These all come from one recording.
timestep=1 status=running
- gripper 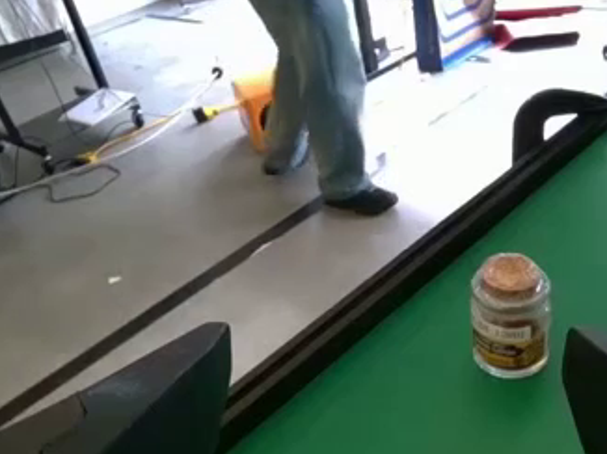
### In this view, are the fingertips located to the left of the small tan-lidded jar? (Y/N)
Y

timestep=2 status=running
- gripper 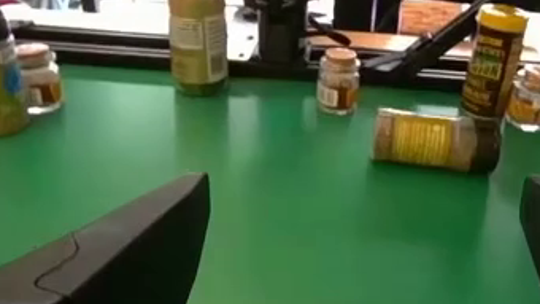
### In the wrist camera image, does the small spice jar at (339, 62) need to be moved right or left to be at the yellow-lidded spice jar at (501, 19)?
Right

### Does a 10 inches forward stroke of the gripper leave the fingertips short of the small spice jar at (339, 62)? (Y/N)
Y

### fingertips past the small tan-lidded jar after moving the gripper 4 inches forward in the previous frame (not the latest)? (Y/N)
N

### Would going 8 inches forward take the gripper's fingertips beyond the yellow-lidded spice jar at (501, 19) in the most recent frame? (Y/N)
N

